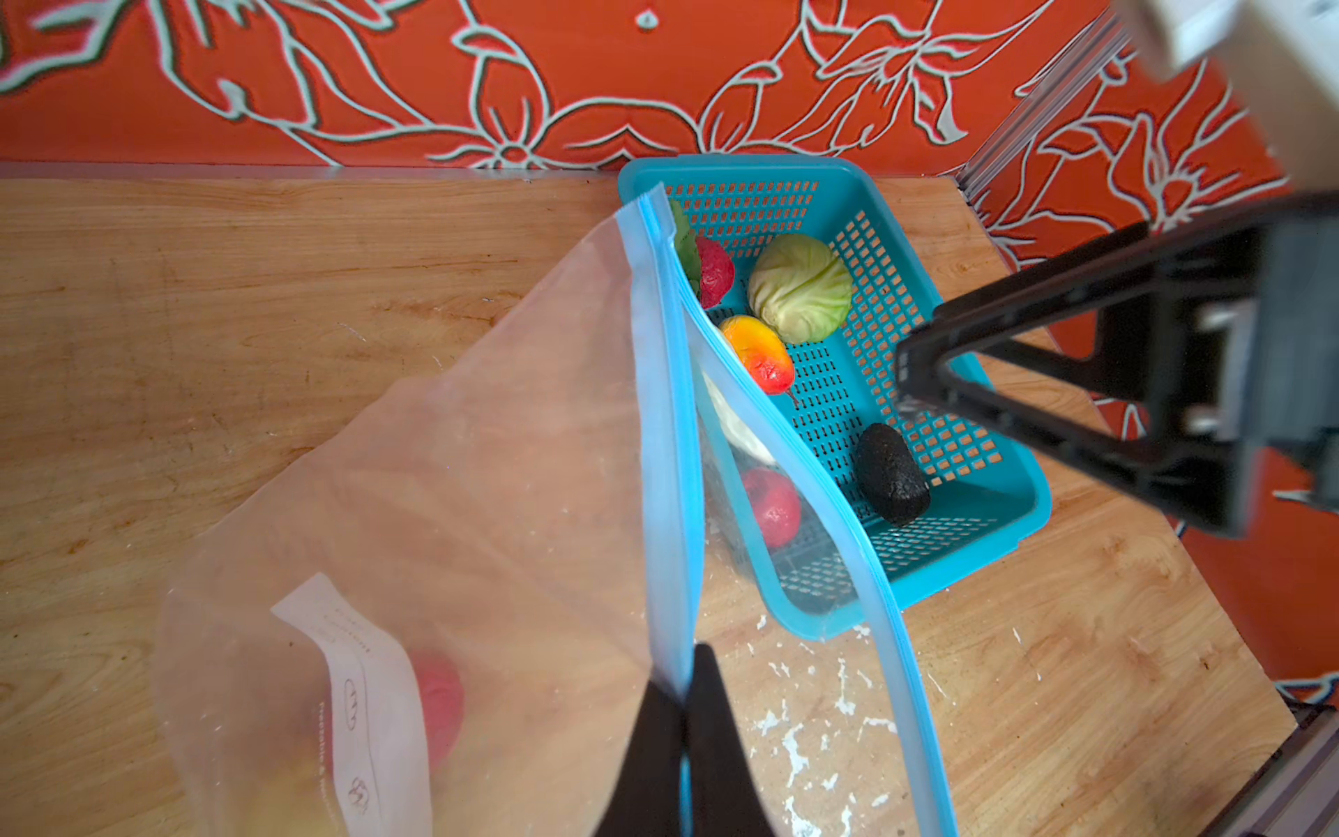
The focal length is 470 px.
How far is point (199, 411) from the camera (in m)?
0.32
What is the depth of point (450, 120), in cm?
44.1
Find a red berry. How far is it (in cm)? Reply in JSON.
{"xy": [718, 268], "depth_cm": 42.9}
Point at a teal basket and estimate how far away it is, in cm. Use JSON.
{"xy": [746, 199], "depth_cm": 44.5}
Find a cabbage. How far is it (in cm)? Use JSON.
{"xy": [802, 286], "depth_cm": 41.8}
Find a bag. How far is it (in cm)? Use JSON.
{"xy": [471, 658], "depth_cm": 30.5}
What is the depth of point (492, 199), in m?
0.46
